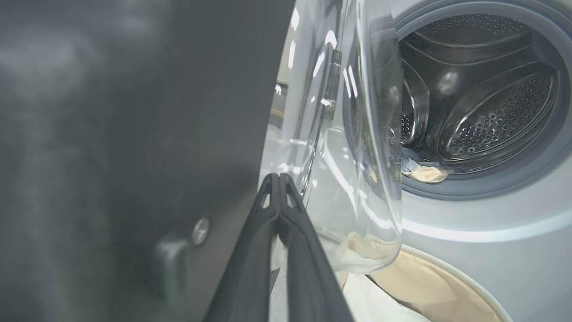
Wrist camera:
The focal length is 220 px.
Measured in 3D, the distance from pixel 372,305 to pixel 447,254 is 17.9 cm.
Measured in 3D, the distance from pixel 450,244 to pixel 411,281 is 11.1 cm.
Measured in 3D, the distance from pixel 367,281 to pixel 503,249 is 25.0 cm.
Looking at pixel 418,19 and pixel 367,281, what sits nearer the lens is pixel 418,19.
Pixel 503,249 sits 35.4 cm from the camera.
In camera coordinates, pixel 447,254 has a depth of 40.8 cm.
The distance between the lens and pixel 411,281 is 44.3 cm.
